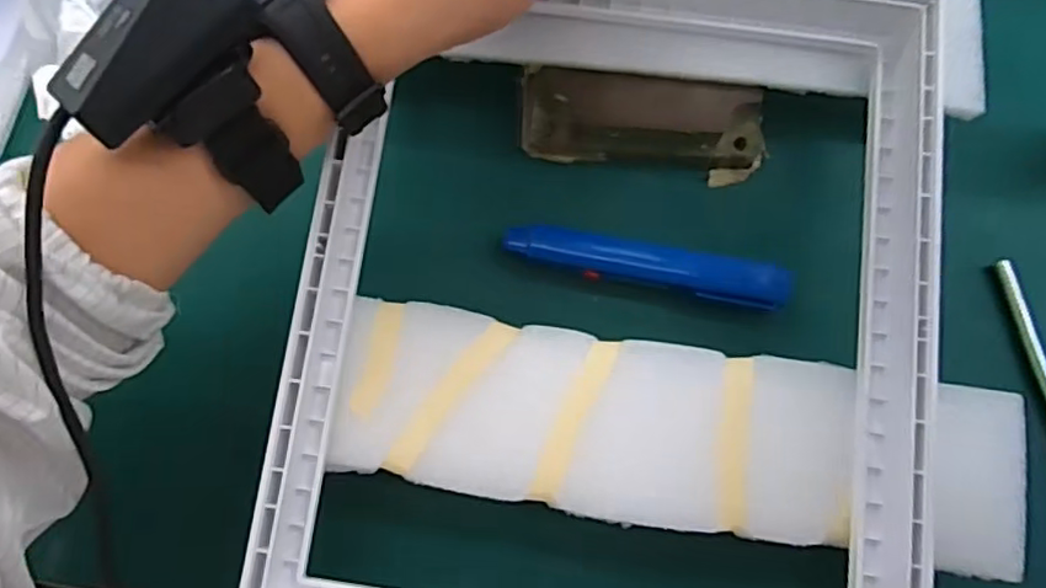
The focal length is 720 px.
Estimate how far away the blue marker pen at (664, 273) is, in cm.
36.9
